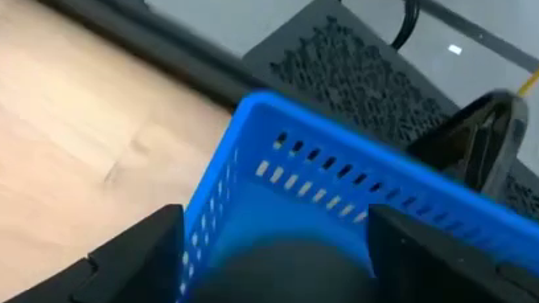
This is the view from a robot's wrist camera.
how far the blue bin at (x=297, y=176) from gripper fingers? approx. 0.079m
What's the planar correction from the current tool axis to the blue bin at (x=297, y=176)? right 0.018m, down 0.021m
